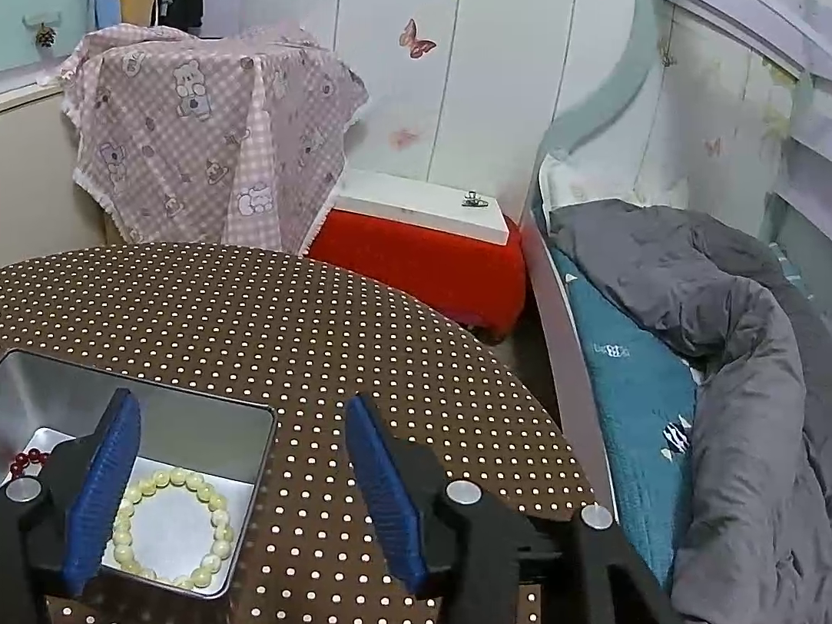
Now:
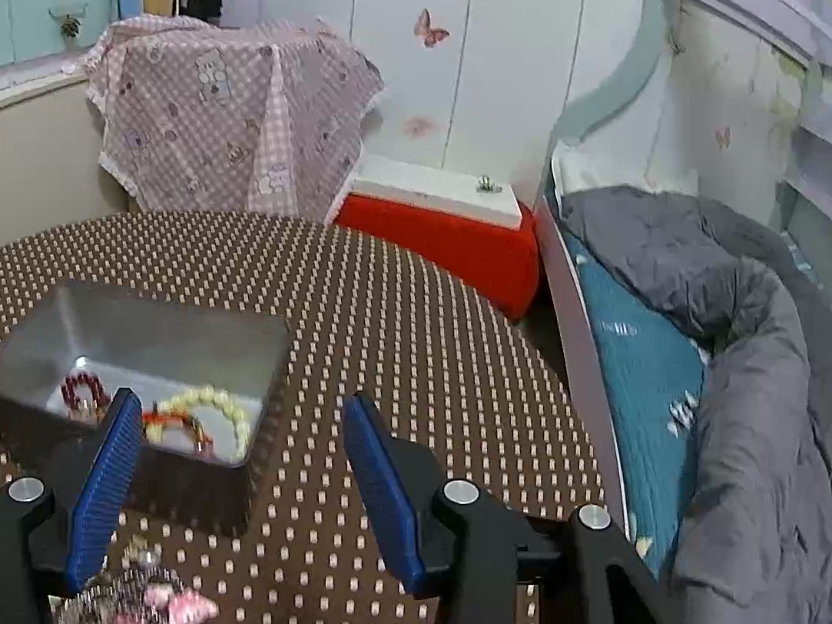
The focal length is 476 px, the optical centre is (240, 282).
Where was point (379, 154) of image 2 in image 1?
[362, 167]
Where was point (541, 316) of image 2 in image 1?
[529, 336]
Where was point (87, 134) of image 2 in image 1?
[61, 148]
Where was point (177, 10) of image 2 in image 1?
[157, 19]
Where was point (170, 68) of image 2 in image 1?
[147, 81]
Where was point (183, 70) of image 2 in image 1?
[161, 83]
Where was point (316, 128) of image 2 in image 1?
[299, 143]
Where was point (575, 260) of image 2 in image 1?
[564, 278]
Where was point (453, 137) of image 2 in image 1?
[439, 150]
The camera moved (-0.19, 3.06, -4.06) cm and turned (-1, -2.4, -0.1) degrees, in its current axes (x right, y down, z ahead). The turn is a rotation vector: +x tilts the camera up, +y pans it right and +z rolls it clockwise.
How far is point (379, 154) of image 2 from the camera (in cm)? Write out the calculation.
Match in image 1: (362, 167)
Lens distortion: small
Corrected for the turn = (362, 167) rotated by (1, 2.4, 0.1) degrees = (384, 157)
Disparity in x = 384 - 379 = 5 px, too small to triangulate
Depth ≈ 163.2 cm
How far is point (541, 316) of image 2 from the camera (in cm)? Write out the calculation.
Match in image 1: (529, 336)
Lens distortion: too large to triangulate
Depth ≈ 136.5 cm
